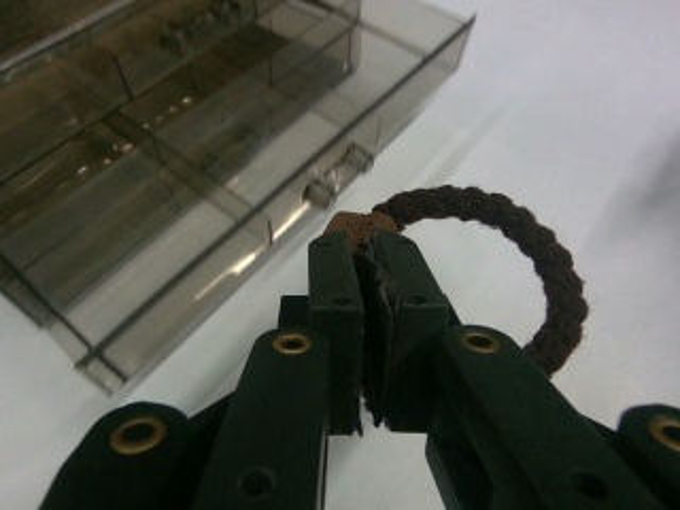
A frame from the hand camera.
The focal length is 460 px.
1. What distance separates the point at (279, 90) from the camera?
245 mm
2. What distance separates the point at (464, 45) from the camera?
233 mm
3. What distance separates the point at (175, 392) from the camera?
185 mm
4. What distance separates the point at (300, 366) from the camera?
66 mm
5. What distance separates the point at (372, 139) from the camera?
204 mm
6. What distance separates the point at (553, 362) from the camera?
90 mm
